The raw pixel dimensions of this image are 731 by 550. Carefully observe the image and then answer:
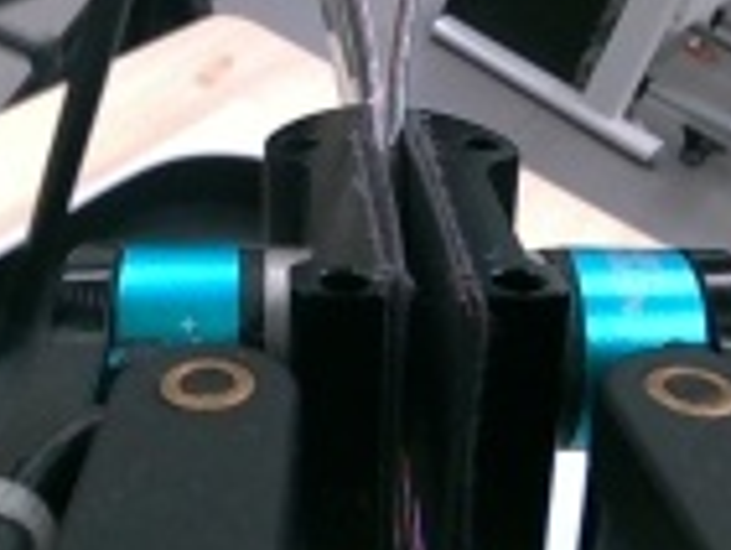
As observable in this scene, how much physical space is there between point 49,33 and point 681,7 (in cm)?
110.6

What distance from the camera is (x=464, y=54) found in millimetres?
2255

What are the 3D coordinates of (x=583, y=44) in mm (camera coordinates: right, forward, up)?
(408, 2139, 439)

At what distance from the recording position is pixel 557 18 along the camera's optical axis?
2.156 metres

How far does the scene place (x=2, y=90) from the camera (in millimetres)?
1649

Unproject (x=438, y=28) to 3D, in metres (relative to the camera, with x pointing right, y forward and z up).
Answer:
(0.145, 2.282, 0.504)

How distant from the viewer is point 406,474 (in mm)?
85

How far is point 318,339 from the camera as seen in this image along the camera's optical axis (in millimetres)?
80

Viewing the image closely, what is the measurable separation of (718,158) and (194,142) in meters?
1.778

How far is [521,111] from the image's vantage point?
2.107 meters

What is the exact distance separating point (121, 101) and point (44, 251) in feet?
0.680

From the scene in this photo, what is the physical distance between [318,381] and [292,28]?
6.932 feet

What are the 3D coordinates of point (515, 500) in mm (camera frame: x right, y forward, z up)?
(10, 82, -16)

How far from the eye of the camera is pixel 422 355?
0.084 metres

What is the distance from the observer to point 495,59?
7.320 ft

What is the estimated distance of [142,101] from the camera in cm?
60.1
